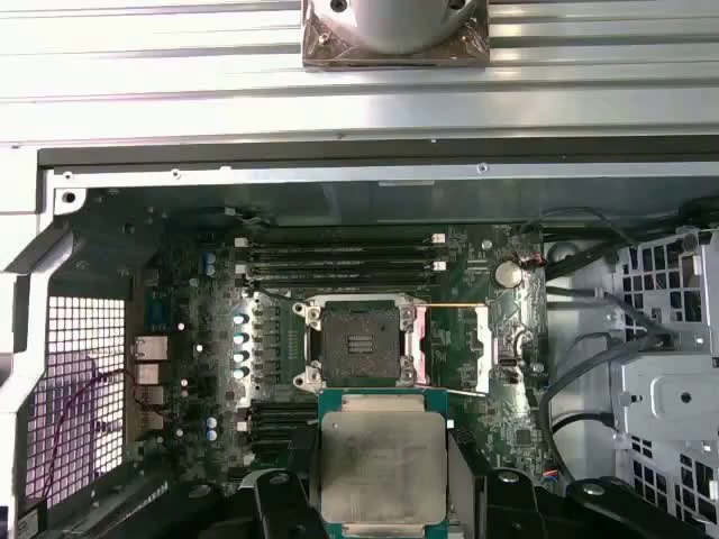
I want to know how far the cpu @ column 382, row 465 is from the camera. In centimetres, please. Roughly 15.5 centimetres.
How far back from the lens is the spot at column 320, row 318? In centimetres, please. The depth is 34.0 centimetres.
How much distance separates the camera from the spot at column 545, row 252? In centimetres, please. Around 36.1 centimetres.
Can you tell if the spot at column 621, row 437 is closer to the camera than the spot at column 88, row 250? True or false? False
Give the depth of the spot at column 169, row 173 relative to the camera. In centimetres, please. The camera is 20.1 centimetres from the spot at column 169, row 173.
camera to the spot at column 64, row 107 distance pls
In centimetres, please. About 38.1 centimetres.
